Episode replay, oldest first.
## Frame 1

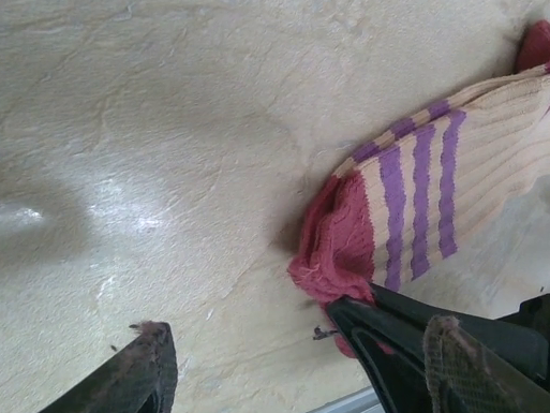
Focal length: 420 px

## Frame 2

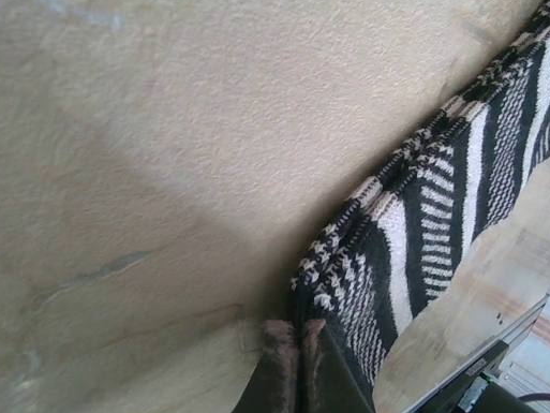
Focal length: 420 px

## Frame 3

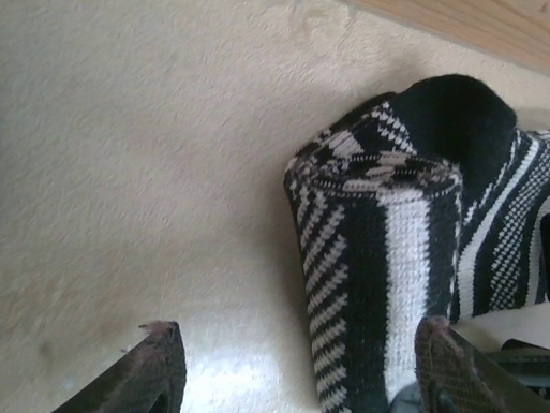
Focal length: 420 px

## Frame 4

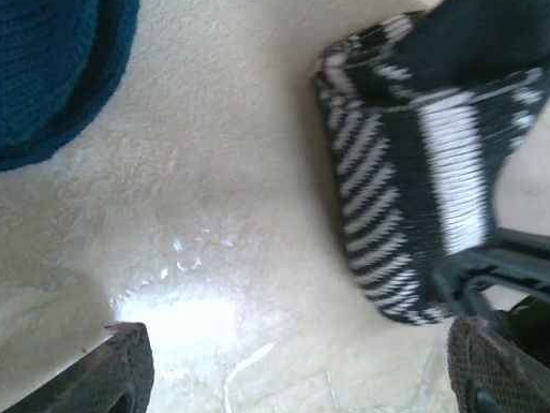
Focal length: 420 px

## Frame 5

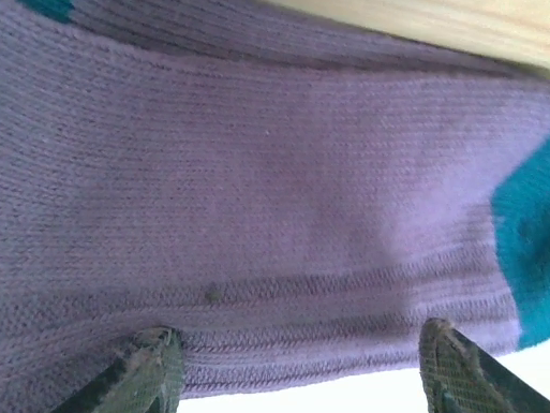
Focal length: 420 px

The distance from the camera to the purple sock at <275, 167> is 87 mm.
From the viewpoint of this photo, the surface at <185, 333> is 89 mm away.
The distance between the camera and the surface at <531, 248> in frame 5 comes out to 110 mm.
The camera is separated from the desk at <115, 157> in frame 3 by 104 mm.
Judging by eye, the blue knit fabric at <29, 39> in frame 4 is 66 mm from the camera.
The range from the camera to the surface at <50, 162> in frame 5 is 74 mm.
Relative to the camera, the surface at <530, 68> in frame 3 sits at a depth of 191 mm.
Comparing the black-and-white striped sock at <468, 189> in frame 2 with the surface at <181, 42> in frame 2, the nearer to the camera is the surface at <181, 42> in frame 2.
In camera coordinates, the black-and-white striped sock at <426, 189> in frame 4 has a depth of 112 mm.
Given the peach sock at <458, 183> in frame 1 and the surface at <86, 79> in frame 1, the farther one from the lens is the peach sock at <458, 183> in frame 1.
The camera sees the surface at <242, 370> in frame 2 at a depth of 117 mm.
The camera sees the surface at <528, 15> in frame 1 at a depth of 198 mm.
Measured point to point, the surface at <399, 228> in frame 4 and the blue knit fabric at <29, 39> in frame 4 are 101 mm apart.
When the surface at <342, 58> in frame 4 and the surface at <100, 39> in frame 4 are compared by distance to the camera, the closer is the surface at <100, 39> in frame 4.
